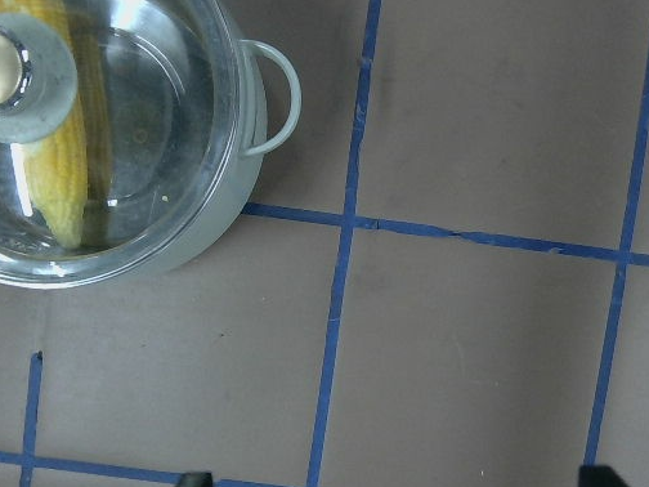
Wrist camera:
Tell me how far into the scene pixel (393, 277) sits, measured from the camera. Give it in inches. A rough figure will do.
Maybe 20 in.
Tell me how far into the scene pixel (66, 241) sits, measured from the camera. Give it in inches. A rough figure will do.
Maybe 17 in.
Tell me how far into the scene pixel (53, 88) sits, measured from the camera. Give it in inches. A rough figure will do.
Maybe 13 in.
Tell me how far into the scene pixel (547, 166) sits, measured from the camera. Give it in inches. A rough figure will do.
Maybe 20 in.
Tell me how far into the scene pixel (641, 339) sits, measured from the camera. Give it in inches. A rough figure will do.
Maybe 20 in.
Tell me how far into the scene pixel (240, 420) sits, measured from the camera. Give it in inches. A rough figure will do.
Maybe 20 in.
